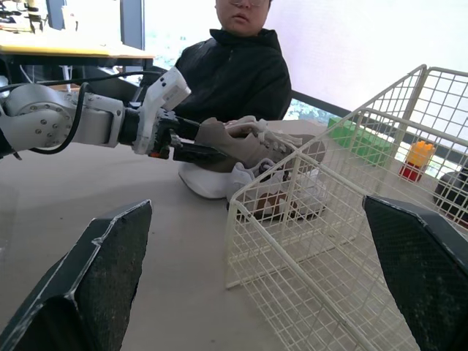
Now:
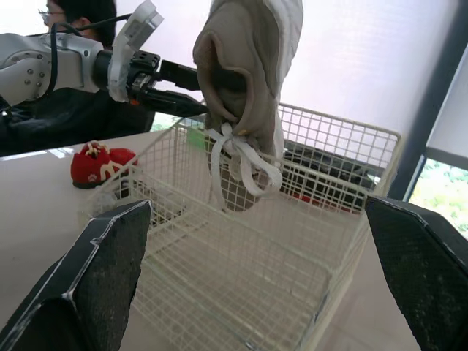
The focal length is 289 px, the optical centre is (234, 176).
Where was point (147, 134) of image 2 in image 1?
[281, 122]
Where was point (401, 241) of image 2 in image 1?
on the gripper
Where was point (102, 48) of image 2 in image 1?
moved
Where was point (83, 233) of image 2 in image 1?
on the gripper
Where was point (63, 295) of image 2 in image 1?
on the gripper
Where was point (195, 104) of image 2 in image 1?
moved
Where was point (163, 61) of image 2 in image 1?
moved
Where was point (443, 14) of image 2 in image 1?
out of view
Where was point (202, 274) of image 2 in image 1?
[356, 313]
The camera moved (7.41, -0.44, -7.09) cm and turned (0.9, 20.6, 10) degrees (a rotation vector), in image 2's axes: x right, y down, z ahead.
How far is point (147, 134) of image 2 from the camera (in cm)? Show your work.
In image 1: (281, 122)
Lens distortion: small
Corrected for the turn = (281, 122) rotated by (-0.9, -20.6, -10) degrees = (167, 128)
Disparity in x = 167 − 147 = 20 px
Pixels from centre = 167 − 234 = -67 px
Depth = (focal length × move right − pixels from centre × move ahead) / disparity = (289 × 7.41 − (-67) × (-7.09)) / 20 = (2141.49 − 475.03) / 20 = 1666.46 / 20 = 83.3 cm
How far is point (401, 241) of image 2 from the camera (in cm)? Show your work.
In image 1: it moves with the camera, so can't triangulate
Depth by eye ≈ 7.8 cm
